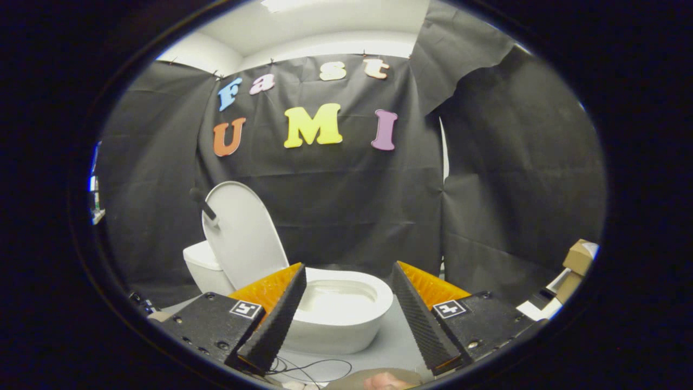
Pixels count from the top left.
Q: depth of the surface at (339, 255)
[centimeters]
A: Approximately 116.7 cm.
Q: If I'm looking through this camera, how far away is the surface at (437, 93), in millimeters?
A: Roughly 730 mm.
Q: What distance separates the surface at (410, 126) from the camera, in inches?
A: 38.8 in.
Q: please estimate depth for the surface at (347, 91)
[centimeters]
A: Close to 98.2 cm.
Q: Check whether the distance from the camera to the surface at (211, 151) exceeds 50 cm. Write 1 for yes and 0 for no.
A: 1
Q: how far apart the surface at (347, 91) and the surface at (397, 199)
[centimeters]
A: Roughly 91.6 cm in a straight line.
